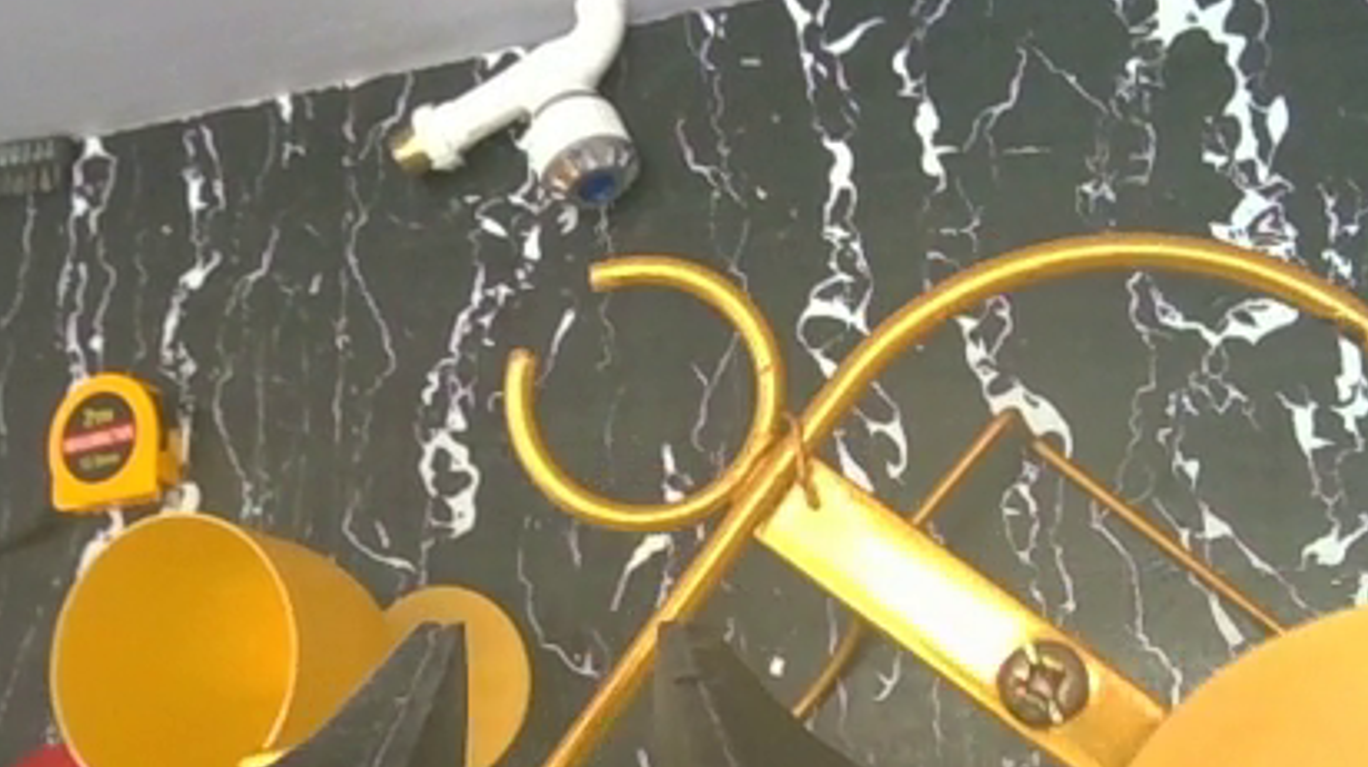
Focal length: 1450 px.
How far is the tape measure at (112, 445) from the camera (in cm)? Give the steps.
True size ~ 5.6 cm
Opposite edges: (104, 377), (120, 505)
Size in the image = sqrt((120 - 104)**2 + (505 - 377)**2) = 129 px
Distance = focal length * true size / size in the image = 1450 * 5.6 / 129 = 62.9 cm
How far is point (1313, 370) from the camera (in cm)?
46.0
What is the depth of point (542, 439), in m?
0.557
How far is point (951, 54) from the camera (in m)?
0.526
